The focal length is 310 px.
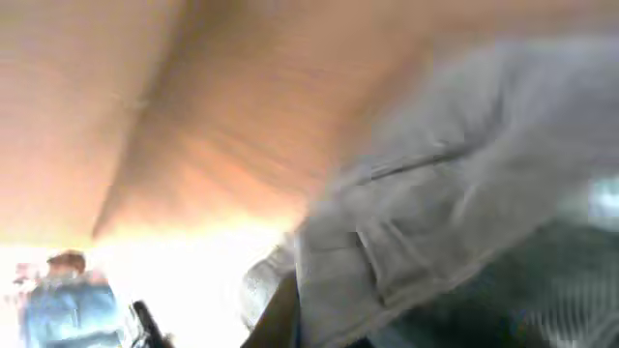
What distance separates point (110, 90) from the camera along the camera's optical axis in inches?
28.70

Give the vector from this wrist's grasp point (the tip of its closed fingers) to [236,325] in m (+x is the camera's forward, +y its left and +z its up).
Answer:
(0.305, 0.090, -0.160)

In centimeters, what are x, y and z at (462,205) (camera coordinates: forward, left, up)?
(25.5, -12.7, -2.7)

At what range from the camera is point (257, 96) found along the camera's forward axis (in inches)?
18.00

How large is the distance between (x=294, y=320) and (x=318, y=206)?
280mm

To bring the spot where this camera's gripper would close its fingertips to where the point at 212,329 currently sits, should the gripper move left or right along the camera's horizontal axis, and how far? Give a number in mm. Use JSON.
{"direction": "left", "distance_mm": 130}

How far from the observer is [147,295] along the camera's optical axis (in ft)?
1.83

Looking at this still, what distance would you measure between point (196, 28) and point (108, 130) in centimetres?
35.4

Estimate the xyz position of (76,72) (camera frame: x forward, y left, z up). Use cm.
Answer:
(67.8, 50.1, 22.0)

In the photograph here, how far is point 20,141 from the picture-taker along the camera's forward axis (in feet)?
2.23

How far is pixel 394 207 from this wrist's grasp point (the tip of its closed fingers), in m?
0.20

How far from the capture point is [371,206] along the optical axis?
296 millimetres

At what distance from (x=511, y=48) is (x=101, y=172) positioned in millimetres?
887

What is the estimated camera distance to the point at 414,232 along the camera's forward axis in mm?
263

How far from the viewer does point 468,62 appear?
0.936 feet

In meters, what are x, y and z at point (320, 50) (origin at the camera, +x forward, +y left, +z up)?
(0.392, -0.017, 0.153)

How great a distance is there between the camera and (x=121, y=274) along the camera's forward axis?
25.40 inches

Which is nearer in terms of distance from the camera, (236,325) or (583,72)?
(583,72)

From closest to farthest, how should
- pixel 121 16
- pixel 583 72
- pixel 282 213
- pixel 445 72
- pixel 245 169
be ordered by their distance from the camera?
pixel 583 72
pixel 445 72
pixel 282 213
pixel 245 169
pixel 121 16

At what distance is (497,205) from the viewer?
0.785 feet

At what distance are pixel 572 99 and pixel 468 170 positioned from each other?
8.8cm

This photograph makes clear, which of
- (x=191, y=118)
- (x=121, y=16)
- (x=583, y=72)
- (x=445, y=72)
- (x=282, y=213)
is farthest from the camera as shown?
(x=121, y=16)

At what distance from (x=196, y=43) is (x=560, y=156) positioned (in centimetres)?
60.8

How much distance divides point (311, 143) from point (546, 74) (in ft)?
0.75

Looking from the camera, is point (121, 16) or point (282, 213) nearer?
point (282, 213)

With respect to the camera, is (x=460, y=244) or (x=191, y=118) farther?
(x=191, y=118)

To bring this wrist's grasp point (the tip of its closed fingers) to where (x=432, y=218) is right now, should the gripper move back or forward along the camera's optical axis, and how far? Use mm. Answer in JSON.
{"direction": "forward", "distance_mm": 168}
